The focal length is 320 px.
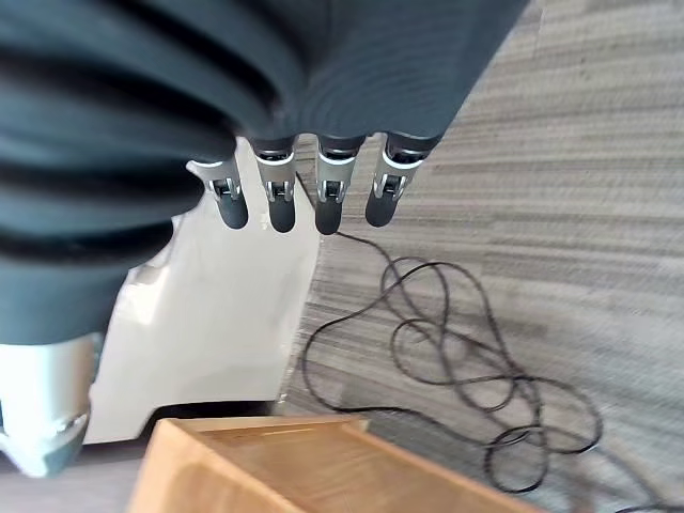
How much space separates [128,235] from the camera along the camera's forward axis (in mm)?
80

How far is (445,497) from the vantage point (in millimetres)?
373

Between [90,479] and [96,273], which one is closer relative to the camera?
[96,273]

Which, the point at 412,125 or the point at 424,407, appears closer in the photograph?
the point at 412,125

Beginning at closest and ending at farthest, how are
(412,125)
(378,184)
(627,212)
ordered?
(412,125) < (378,184) < (627,212)

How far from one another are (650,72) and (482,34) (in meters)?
0.77

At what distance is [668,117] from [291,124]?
0.73m

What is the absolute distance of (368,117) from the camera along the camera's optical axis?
0.239 feet

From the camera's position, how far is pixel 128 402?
0.42m

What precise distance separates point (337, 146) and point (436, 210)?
22.90 inches

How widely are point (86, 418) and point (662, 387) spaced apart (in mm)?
604

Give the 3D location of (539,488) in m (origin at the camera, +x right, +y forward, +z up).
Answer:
(0.277, 0.431, -0.297)

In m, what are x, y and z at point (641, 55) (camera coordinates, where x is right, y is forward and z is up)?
(0.551, 0.559, 0.382)

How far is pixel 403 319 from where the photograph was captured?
0.60 m

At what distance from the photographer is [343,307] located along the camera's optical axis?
67.7 cm

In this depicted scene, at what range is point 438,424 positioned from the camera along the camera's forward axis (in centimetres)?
51.8

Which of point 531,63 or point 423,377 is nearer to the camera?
point 423,377

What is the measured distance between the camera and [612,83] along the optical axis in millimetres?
568

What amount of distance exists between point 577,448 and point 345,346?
1.251ft

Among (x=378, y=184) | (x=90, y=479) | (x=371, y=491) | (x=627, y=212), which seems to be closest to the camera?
(x=378, y=184)

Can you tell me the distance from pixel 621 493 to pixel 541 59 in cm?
76.0

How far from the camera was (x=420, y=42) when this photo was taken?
2.25 inches

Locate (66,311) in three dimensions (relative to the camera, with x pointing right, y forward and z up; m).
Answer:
(-0.079, 0.095, -0.013)
